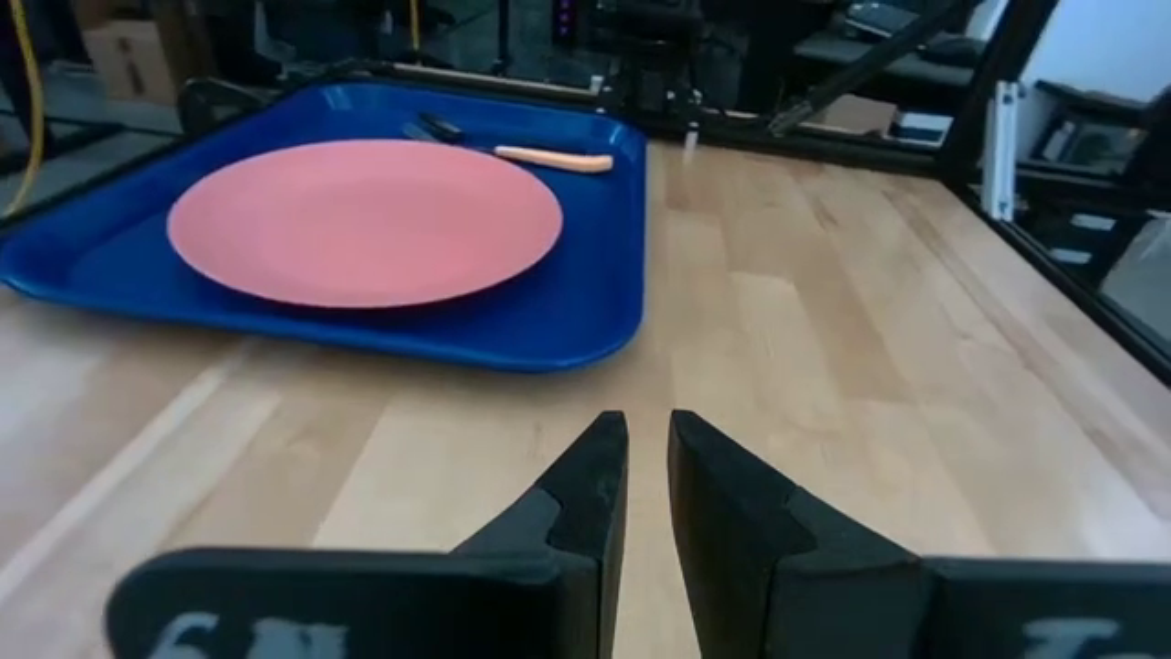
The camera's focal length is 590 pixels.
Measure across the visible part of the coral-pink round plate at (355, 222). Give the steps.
Actual size ~ 25.0 cm
Edge pixels: (169, 223), (560, 223)
Apparent size = 560 - 169 = 391 px
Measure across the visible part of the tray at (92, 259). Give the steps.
Actual size ~ 37.1 cm
Edge pixels: (113, 178), (643, 255)
Apparent size = sqrt((643 - 113)**2 + (255 - 178)**2) = 536 px
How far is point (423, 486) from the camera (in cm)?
25.9
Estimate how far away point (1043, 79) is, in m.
2.893
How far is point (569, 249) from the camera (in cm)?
45.3
